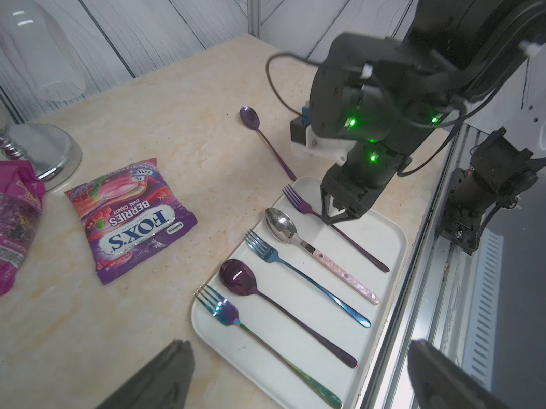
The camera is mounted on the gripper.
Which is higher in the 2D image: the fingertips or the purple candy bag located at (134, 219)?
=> the purple candy bag located at (134, 219)
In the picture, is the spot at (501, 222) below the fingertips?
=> no
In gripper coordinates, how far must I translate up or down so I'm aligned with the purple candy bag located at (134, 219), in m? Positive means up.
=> -0.058
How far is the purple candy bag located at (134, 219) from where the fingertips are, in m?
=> 0.296
